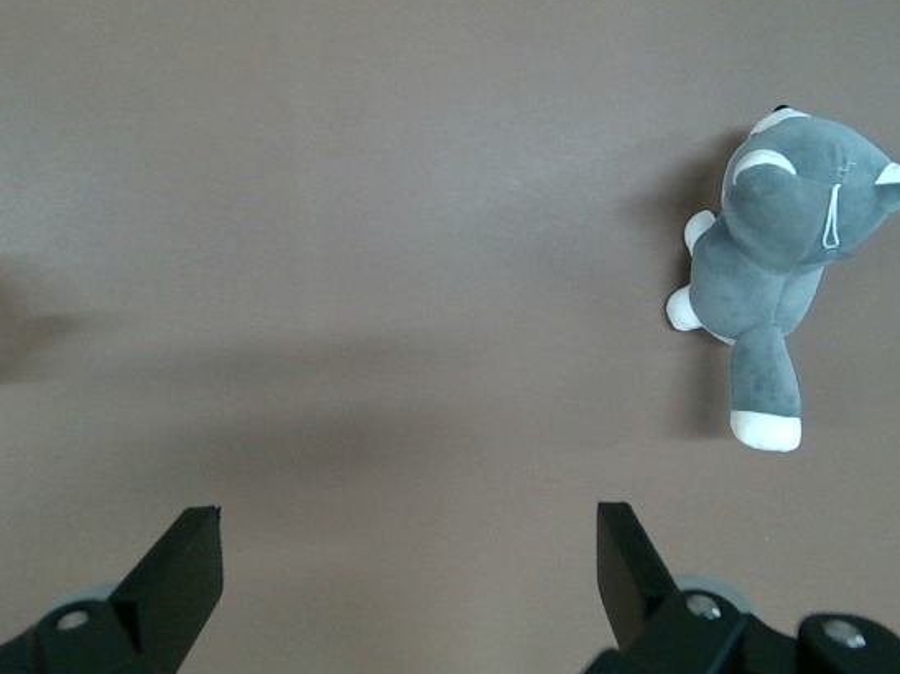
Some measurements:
Q: What move do the gripper fingers need, in their own frame, to reach the grey-and-white husky plush at (x=785, y=249)?
(a) left by 26.3 cm, down by 4.8 cm, forward by 31.4 cm (b) left by 26.3 cm, up by 4.8 cm, forward by 31.4 cm (c) right by 26.3 cm, down by 4.8 cm, forward by 31.4 cm (d) right by 26.3 cm, up by 4.8 cm, forward by 31.4 cm
A: d
